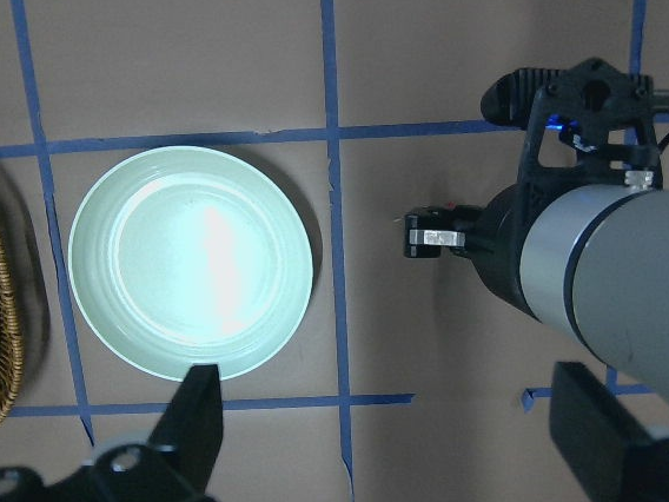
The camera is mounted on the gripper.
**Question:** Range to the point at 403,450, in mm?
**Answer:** 508 mm

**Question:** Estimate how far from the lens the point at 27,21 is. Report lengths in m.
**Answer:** 0.43 m

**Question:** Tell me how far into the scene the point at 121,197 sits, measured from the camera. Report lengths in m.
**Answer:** 0.45 m

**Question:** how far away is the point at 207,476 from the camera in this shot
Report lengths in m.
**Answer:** 0.13 m

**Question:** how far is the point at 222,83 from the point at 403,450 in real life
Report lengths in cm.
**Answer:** 36 cm

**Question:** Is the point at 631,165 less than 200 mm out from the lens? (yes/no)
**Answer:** no

